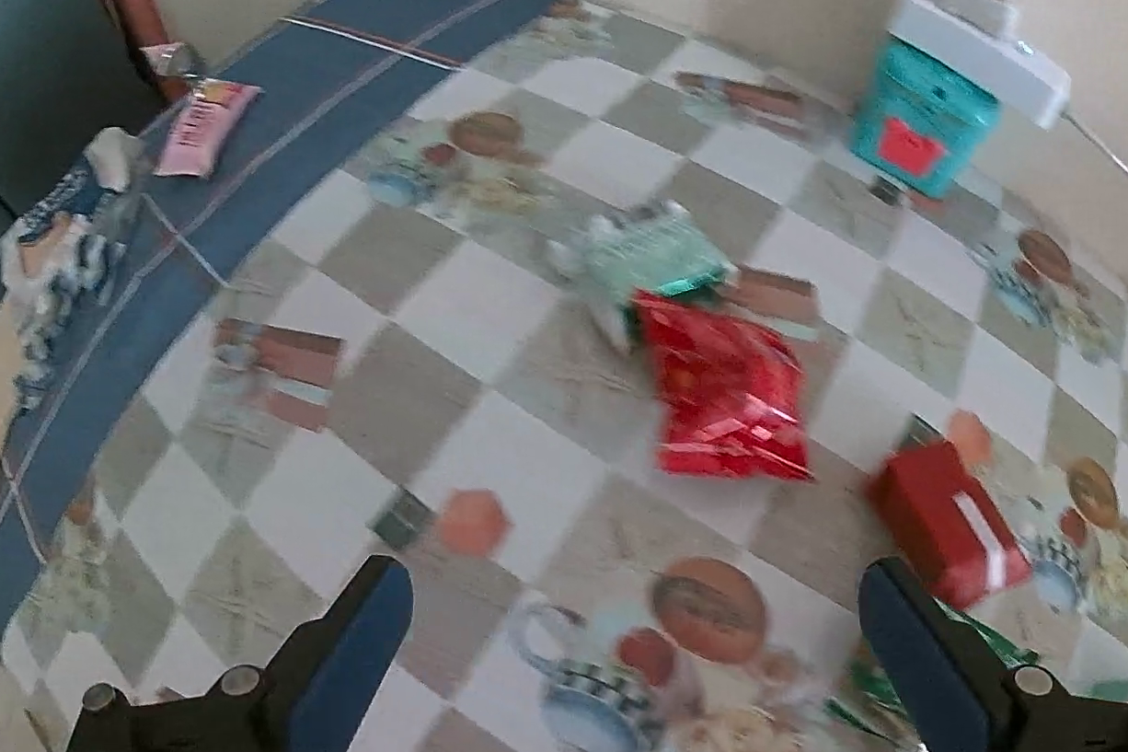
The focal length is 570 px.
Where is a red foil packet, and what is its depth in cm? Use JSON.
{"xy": [728, 380], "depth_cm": 21.6}
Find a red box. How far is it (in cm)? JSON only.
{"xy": [938, 513], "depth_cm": 20.6}
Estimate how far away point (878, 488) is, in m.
0.234
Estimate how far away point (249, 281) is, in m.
0.267
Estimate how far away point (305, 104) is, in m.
0.332
